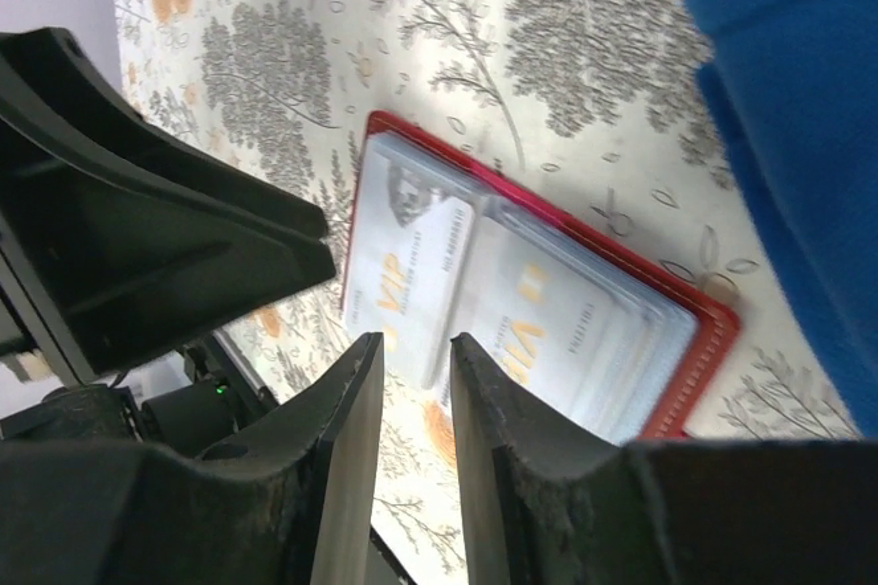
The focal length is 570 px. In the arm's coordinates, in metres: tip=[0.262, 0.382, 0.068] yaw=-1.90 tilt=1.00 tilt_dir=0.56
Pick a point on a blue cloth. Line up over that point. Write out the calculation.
Blue cloth: pixel (836, 78)
Spot straight below the gripper: (539, 300)
Error right in the picture ≈ 0.074 m
Error up in the picture ≈ 0.065 m
Picture right, in the arm's axes = (cos(yaw), sin(yaw)) = (cos(-1.90), sin(-1.90)) = (-0.323, -0.946)
Picture up, in the arm's axes = (-sin(yaw), cos(yaw)) = (0.946, -0.323)
Move = error right * picture right + error up * picture up = 0.074 * (-0.323, -0.946) + 0.065 * (0.946, -0.323) = (0.038, -0.091) m
Goal = tip + move = (0.262, 0.382) + (0.038, -0.091) = (0.300, 0.291) m
Length of the move = sqrt(0.038^2 + (-0.091)^2) = 0.099 m
Lined up before the move (within 0.02 m)? 0.099 >= 0.02, so no
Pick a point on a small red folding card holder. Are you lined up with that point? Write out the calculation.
Small red folding card holder: pixel (719, 323)
Spot straight below the gripper: (539, 300)
Error right in the picture ≈ 0.050 m
Error up in the picture ≈ 0.005 m, after correcting for the viewing angle (in raw pixels, the point is below the landing spot)
Picture right, in the arm's axes = (cos(yaw), sin(yaw)) = (cos(-1.90), sin(-1.90)) = (-0.323, -0.946)
Picture up, in the arm's axes = (-sin(yaw), cos(yaw)) = (0.946, -0.323)
Move = error right * picture right + error up * picture up = 0.050 * (-0.323, -0.946) + 0.005 * (0.946, -0.323) = (-0.011, -0.049) m
Goal = tip + move = (0.262, 0.382) + (-0.011, -0.049) = (0.251, 0.333) m
Length of the move = sqrt((-0.011)^2 + (-0.049)^2) = 0.050 m
Lined up (within 0.02 m)? 0.050 >= 0.02, so no
